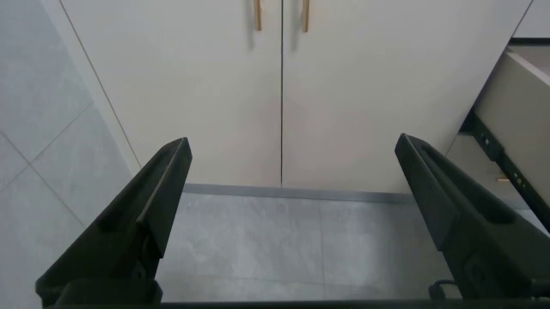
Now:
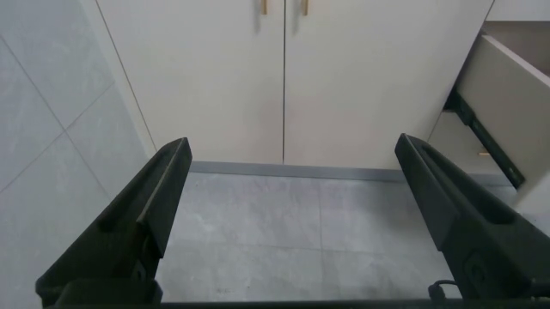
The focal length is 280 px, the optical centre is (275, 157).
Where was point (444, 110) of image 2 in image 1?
[461, 132]
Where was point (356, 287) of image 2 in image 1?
out of view
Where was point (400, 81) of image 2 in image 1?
[412, 103]
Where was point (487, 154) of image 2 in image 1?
[506, 180]
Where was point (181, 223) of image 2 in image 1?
[171, 252]
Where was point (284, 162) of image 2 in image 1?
[282, 184]
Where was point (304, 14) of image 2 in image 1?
[304, 29]
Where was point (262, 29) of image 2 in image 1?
[256, 46]
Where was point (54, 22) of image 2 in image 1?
[14, 40]
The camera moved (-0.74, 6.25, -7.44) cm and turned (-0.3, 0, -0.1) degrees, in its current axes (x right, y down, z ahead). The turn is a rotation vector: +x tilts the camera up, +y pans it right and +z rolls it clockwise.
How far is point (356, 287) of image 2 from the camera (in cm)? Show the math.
Same point in image 1: out of view, so can't triangulate
Depth by eye ≈ 72.6 cm
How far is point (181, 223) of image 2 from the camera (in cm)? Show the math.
Same point in image 1: (171, 252)
Lens distortion: small
Corrected for the turn = (171, 252) rotated by (0.3, 0, 0.1) degrees = (171, 250)
Shift in y = 250 - 223 = 27 px
Pixels from centre = 250 - 157 = 93 px
Depth = (focal length · move down - pixels from centre · move ahead) / shift = (280 · 6.25 - 93 · (-7.44)) / 27 = (1750 - (-691.92)) / 27 = 2441.92 / 27 = 90.4 cm
